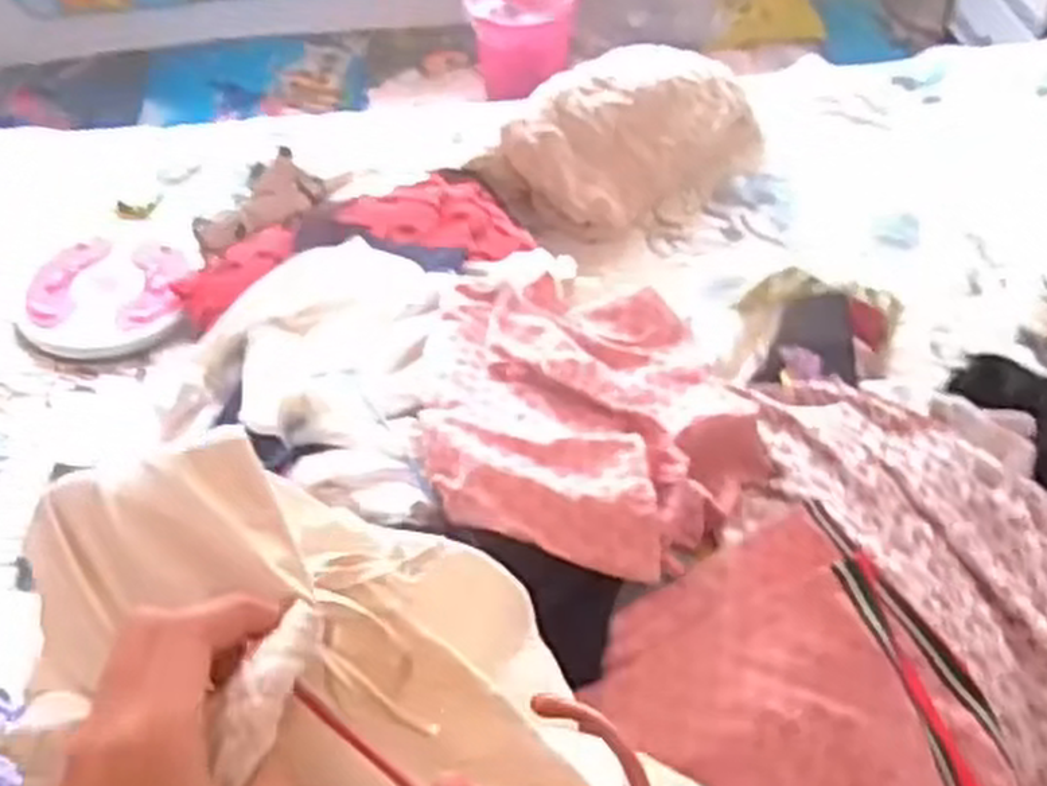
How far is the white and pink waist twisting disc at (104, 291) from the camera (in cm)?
151.0
